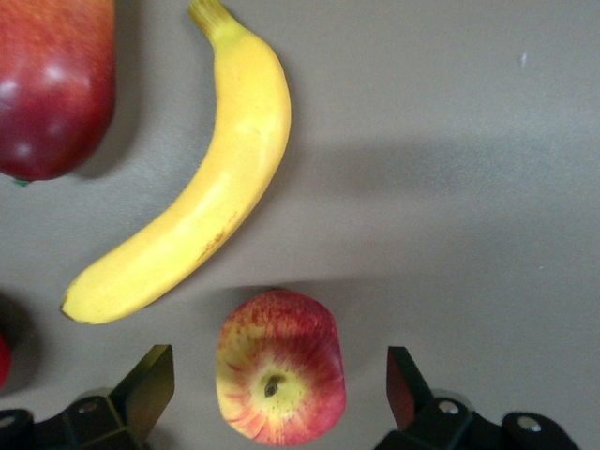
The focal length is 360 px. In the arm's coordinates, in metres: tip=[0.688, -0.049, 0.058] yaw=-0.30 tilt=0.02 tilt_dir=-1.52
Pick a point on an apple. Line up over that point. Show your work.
Apple: pixel (281, 367)
Going straight down, the gripper lands at: (280, 365)
Gap right in the image ≈ 0.000 m
Gap up in the image ≈ -0.001 m
Image right, in the arm's axes = (cos(yaw), sin(yaw)) = (cos(-0.30), sin(-0.30)) = (0.955, -0.296)
Image up, in the arm's axes = (-sin(yaw), cos(yaw)) = (0.296, 0.955)
Move = gap right * image right + gap up * image up = 0.000 * (0.955, -0.296) + (-0.001) * (0.296, 0.955) = (0.000, -0.001) m
New position = tip + move = (0.688, -0.049) + (0.000, -0.001) = (0.688, -0.050) m
Length of the move = sqrt(0.000^2 + (-0.001)^2) = 0.001 m
Lined up to begin with (within 0.02 m)? 0.001 < 0.02, so yes
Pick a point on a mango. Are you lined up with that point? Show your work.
Mango: pixel (52, 84)
Going straight down, the gripper lands at: (280, 365)
Gap right in the image ≈ -0.098 m
Gap up in the image ≈ 0.128 m
Image right, in the arm's axes = (cos(yaw), sin(yaw)) = (cos(-0.30), sin(-0.30)) = (0.955, -0.296)
Image up, in the arm's axes = (-sin(yaw), cos(yaw)) = (0.296, 0.955)
Move = gap right * image right + gap up * image up = -0.098 * (0.955, -0.296) + 0.128 * (0.296, 0.955) = (-0.056, 0.151) m
New position = tip + move = (0.688, -0.049) + (-0.056, 0.151) = (0.632, 0.102) m
Length of the move = sqrt((-0.056)^2 + 0.151^2) = 0.161 m
Lined up (within 0.02 m)? 0.161 >= 0.02, so no
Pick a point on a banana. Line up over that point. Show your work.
Banana: pixel (202, 197)
Going straight down, the gripper lands at: (280, 365)
Gap right in the image ≈ -0.037 m
Gap up in the image ≈ 0.076 m
Image right, in the arm's axes = (cos(yaw), sin(yaw)) = (cos(-0.30), sin(-0.30)) = (0.955, -0.296)
Image up, in the arm's axes = (-sin(yaw), cos(yaw)) = (0.296, 0.955)
Move = gap right * image right + gap up * image up = -0.037 * (0.955, -0.296) + 0.076 * (0.296, 0.955) = (-0.013, 0.084) m
New position = tip + move = (0.688, -0.049) + (-0.013, 0.084) = (0.675, 0.035) m
Length of the move = sqrt((-0.013)^2 + 0.084^2) = 0.085 m
Lined up to begin with (within 0.02 m)? 0.085 >= 0.02, so no
